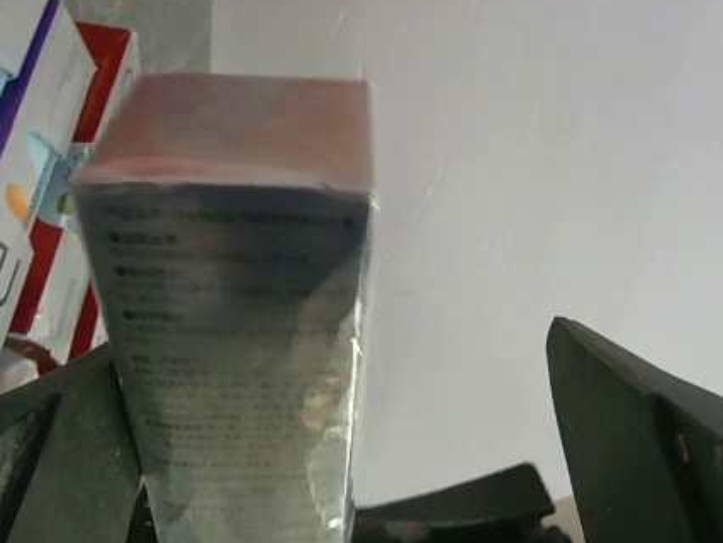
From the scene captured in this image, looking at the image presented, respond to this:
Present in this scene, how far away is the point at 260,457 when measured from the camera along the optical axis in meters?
0.132

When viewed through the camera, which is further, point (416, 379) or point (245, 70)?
point (416, 379)

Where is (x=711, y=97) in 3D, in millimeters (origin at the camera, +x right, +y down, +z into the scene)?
(408, -202, 761)

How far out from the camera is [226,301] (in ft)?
0.345

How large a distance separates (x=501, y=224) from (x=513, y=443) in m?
0.311

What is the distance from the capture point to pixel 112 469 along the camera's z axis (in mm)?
118

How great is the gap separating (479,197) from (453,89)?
5.19 inches

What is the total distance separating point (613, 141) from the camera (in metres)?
0.777

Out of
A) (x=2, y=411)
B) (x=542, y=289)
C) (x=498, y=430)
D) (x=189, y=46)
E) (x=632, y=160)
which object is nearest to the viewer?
(x=2, y=411)

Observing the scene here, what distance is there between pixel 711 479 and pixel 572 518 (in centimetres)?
20.5

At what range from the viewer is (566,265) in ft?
2.709

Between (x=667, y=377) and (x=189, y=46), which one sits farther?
(x=189, y=46)

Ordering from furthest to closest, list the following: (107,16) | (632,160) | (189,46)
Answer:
1. (632,160)
2. (189,46)
3. (107,16)

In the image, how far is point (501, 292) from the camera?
2.742 feet

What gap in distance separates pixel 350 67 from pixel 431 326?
334mm

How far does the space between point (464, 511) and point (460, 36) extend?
0.602m

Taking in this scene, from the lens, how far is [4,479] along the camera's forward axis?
0.083 meters

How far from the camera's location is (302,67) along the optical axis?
0.741 metres

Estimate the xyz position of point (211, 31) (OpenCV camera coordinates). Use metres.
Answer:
(-0.161, -0.258, 0.704)

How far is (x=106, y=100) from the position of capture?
1.138 feet

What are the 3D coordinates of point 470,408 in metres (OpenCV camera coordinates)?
(0.146, 0.181, 0.890)

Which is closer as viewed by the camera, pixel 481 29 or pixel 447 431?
pixel 481 29

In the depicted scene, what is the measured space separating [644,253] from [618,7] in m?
0.295
